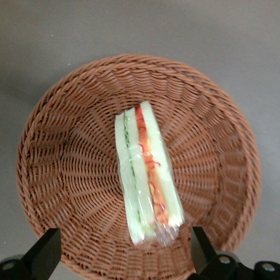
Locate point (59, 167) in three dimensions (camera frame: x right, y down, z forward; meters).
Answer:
(-0.108, 0.037, 0.314)

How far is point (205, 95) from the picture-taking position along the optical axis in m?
0.250

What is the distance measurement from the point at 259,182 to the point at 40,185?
26.9 centimetres

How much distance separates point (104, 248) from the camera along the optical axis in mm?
316

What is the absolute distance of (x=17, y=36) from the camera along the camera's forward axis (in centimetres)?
31.8

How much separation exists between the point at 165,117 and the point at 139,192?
12.0cm

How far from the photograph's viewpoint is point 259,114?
29.2cm

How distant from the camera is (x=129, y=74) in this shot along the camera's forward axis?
0.265 metres

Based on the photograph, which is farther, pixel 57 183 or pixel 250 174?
pixel 57 183

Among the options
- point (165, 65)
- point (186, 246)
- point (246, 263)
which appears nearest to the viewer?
point (165, 65)

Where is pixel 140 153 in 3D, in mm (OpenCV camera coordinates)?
(1, 13, 227)

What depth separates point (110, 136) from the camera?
308mm

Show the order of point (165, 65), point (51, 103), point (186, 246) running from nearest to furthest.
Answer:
1. point (165, 65)
2. point (51, 103)
3. point (186, 246)

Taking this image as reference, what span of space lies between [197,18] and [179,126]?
0.461 ft

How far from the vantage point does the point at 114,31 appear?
0.302 metres

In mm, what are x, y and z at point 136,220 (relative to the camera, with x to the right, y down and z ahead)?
(-3, 73, 204)

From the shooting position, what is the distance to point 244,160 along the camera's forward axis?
252 millimetres

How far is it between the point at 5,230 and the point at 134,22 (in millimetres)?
357

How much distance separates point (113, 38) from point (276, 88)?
22.6 centimetres

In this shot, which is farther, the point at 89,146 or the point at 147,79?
the point at 89,146

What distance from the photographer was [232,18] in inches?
11.10

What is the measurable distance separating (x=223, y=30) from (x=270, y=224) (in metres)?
0.278

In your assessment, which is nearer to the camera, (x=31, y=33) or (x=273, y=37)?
(x=273, y=37)
